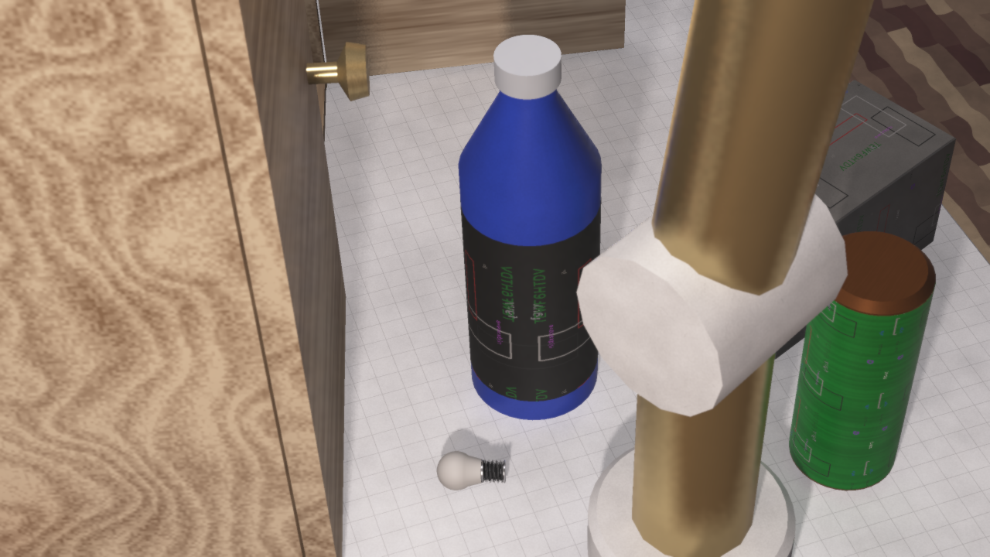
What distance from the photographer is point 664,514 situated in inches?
28.03

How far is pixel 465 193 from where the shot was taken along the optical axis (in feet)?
2.459

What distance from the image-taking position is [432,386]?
855 millimetres

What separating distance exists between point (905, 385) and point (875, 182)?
138 mm

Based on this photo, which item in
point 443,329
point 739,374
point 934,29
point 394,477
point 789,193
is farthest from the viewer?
point 934,29

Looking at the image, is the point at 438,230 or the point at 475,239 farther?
the point at 438,230

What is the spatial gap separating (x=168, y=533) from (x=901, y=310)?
0.339m

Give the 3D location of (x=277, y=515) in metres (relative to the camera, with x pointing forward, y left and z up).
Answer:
(0.712, 0.097, -0.105)

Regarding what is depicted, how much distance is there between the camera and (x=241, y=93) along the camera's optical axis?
21.70 inches

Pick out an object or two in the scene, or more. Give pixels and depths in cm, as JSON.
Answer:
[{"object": "can", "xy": [861, 363], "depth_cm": 72.7}, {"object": "bulb", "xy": [468, 470], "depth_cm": 79.4}]

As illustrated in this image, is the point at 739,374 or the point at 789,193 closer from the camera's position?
the point at 789,193

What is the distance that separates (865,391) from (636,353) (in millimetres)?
157

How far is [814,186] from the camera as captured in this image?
579 mm

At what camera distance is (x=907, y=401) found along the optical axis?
0.764 metres

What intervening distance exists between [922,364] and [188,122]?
0.460 meters

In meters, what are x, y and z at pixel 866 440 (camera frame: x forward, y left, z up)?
(0.765, -0.177, -0.077)

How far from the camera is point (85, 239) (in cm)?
58.8

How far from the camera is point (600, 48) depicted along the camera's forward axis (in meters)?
1.051
